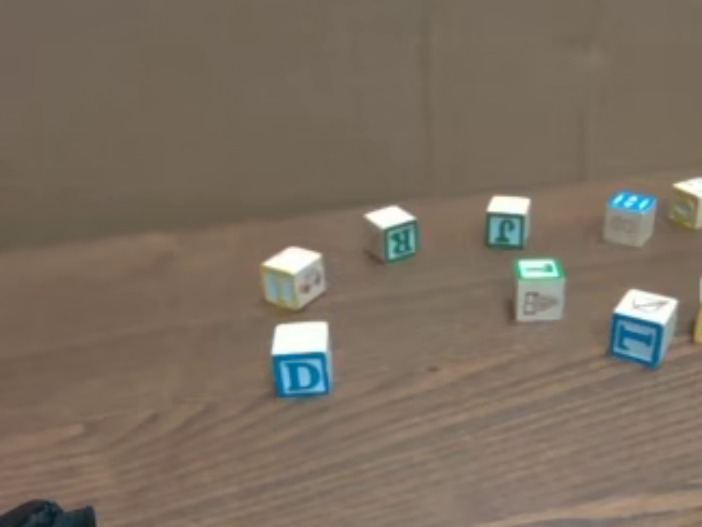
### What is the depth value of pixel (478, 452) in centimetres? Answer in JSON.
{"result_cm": 34.1}

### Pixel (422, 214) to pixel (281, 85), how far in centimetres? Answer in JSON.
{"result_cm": 15.8}

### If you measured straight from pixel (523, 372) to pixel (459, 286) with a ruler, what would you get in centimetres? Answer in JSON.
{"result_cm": 10.8}

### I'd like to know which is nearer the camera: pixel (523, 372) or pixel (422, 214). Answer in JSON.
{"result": "pixel (523, 372)"}

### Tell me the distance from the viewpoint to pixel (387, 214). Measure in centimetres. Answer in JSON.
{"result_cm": 53.7}

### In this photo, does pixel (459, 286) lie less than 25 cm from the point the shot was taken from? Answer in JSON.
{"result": false}

